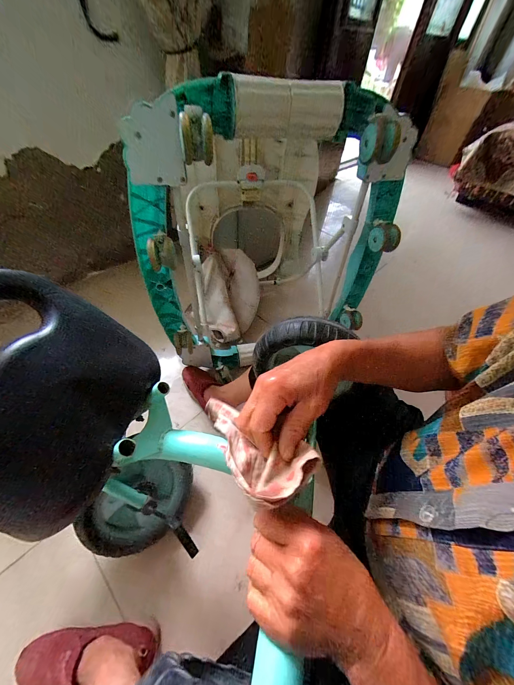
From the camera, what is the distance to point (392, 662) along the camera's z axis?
17.7cm

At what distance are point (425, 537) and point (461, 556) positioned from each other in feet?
0.10

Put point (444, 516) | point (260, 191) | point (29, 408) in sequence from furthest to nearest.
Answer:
point (260, 191) → point (29, 408) → point (444, 516)

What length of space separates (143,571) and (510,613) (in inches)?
26.22

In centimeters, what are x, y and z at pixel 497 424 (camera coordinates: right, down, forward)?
(19.5, 6.6, 20.2)

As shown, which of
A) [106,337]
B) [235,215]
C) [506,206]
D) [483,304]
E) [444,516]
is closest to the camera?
[444,516]

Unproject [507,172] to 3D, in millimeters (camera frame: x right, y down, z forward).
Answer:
(1592, -1083, 1582)

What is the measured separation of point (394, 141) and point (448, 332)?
1.308 feet

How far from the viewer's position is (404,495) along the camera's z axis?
0.25m

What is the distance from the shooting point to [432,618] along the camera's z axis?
7.76 inches

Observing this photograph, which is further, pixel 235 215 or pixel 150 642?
pixel 235 215

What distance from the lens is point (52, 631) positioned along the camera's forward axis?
0.49 meters

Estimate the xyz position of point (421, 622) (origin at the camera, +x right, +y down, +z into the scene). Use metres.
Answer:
(0.138, 0.234, 0.208)

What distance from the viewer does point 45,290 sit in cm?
26.9

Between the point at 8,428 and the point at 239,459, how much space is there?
0.694 ft

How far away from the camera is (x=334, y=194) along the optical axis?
2.04m

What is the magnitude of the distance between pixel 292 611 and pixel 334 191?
241.7 centimetres

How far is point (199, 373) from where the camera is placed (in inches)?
31.94

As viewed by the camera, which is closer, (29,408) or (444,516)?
(444,516)

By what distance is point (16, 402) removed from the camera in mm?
233

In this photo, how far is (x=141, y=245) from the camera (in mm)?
535

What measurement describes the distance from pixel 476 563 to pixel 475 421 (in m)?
0.10

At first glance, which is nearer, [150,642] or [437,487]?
[437,487]
